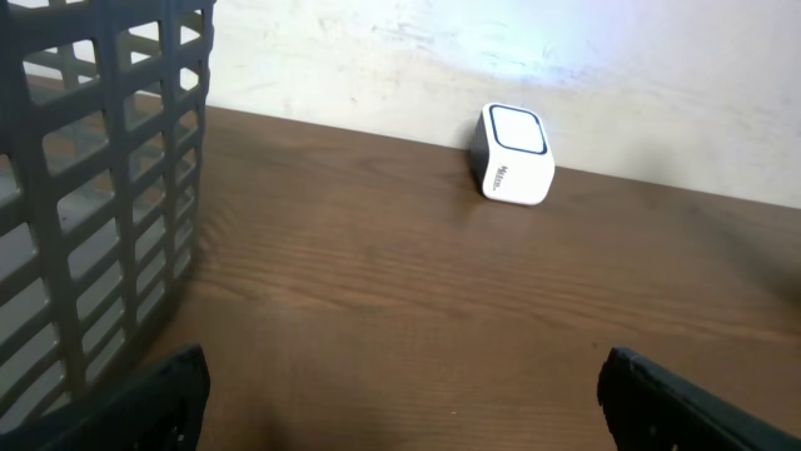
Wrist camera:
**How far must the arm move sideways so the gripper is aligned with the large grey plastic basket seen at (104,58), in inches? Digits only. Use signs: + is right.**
-3.8

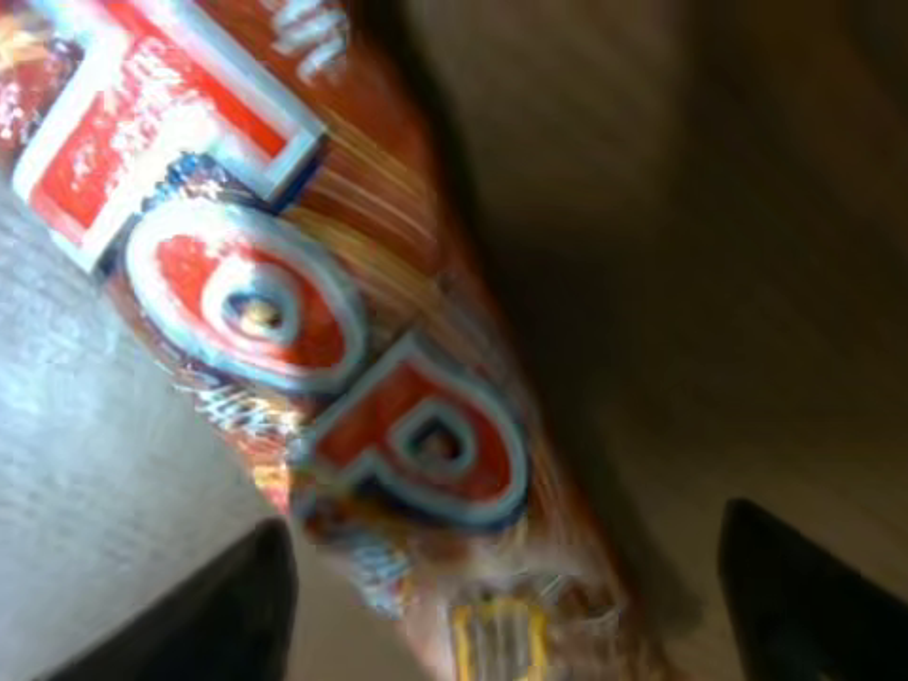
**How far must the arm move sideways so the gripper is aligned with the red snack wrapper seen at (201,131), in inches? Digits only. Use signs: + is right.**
-1.3

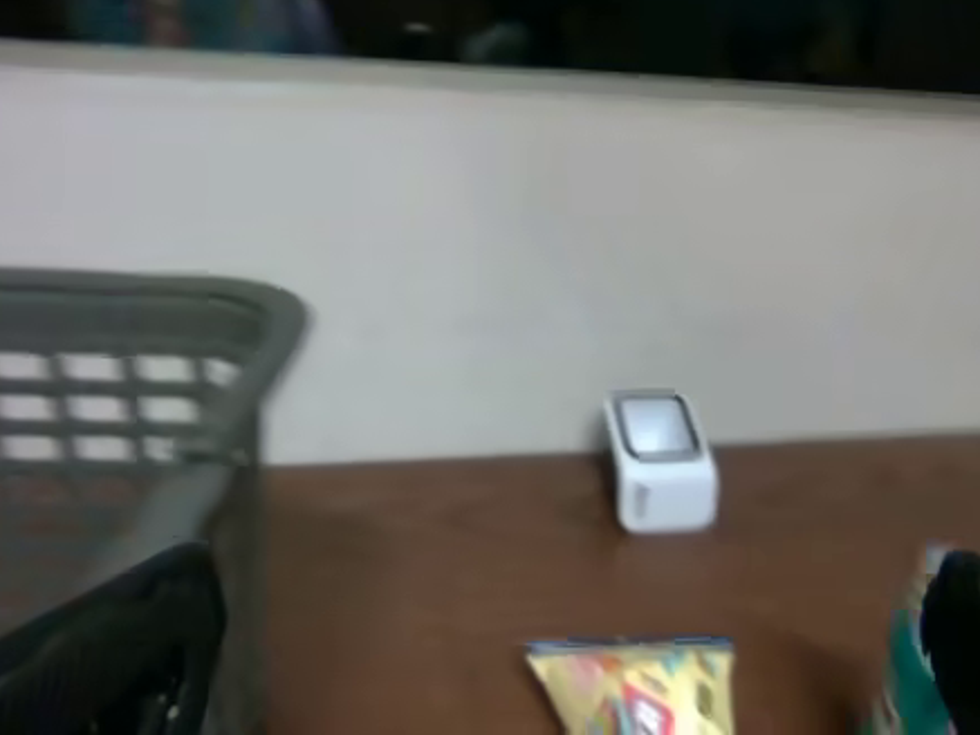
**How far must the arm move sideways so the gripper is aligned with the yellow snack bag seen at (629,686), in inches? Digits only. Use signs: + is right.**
+1.3

